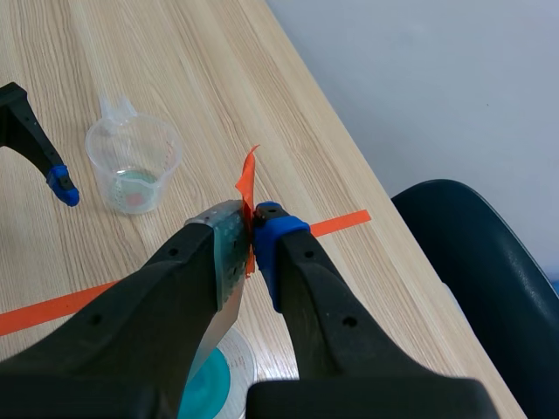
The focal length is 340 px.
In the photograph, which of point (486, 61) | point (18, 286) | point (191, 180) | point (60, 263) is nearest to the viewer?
point (18, 286)

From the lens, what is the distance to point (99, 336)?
0.060 metres

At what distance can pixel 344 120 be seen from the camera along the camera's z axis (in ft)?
3.501

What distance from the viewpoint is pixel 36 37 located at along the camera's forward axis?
0.482m

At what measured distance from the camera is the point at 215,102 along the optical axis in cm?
54.4

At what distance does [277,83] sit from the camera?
2.047ft

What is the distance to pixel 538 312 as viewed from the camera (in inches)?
19.35

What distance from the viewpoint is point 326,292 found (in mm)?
76

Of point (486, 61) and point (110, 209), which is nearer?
point (110, 209)

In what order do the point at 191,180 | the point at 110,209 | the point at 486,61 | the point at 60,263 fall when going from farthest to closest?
the point at 486,61 > the point at 191,180 > the point at 110,209 > the point at 60,263

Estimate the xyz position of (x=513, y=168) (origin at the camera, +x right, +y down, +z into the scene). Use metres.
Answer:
(0.750, -0.128, 1.110)

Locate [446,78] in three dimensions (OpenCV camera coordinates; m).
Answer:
(0.432, -0.344, 0.904)

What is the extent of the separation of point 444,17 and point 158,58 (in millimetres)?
656

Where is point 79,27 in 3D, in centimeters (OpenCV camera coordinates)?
(-31.7, -27.9, 52.1)

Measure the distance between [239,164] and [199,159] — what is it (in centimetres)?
5.8

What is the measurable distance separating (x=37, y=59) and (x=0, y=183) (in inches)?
8.10

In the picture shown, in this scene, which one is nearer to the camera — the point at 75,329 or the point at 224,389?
the point at 75,329

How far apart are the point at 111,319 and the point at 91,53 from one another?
0.567m

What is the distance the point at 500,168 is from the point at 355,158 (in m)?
0.787

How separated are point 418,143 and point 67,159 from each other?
98.3cm

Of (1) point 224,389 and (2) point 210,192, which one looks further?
(2) point 210,192

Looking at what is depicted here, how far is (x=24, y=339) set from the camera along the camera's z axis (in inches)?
11.99

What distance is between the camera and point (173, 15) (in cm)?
61.5
